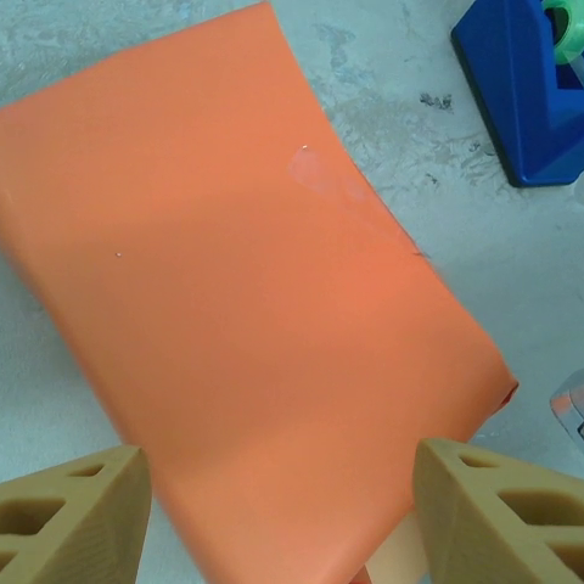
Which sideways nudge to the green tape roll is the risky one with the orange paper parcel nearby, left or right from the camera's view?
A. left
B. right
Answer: A.
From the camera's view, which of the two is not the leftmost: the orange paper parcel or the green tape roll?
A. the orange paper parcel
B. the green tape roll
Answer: B.
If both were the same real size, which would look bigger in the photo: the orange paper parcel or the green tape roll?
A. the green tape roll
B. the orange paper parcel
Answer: B.
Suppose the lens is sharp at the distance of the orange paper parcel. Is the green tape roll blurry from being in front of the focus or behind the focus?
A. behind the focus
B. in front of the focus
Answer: A.
